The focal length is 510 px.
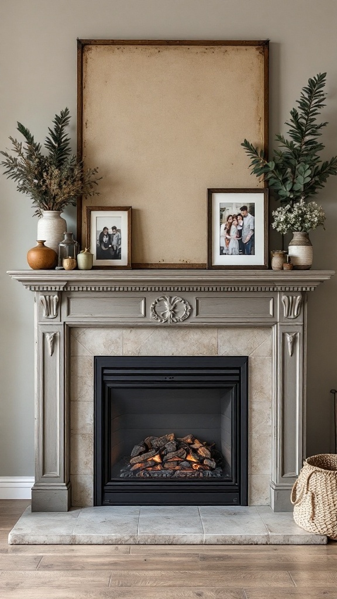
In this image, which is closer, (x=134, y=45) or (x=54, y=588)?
(x=54, y=588)

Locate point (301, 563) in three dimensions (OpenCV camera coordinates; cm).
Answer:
(63, 125, 239)

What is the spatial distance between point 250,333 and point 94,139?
144 centimetres

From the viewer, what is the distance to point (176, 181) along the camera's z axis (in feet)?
9.75

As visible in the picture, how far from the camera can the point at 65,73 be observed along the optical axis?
9.82ft

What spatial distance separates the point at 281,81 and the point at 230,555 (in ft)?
8.59

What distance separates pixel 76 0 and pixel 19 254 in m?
1.53

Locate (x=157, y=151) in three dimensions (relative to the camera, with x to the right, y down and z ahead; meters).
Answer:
(-0.06, -0.87, 2.97)

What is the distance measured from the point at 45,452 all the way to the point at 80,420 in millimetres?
252

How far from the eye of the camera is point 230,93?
295 cm

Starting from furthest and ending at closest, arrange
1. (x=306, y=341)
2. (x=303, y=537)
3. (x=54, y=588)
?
(x=306, y=341), (x=303, y=537), (x=54, y=588)

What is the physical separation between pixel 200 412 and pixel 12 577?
1311mm

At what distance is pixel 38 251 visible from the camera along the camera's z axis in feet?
8.97

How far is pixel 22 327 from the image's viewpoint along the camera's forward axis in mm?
3100

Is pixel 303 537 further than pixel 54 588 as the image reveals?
Yes

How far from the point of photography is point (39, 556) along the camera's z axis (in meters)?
2.44

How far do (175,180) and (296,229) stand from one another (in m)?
0.76

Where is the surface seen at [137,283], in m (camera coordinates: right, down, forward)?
(-0.17, -0.08, 2.76)

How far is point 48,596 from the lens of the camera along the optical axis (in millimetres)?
2115

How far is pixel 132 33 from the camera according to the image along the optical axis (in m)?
2.97

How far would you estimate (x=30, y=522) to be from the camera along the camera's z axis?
2688mm

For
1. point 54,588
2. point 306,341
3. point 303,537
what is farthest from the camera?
point 306,341

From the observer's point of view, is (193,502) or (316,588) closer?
(316,588)
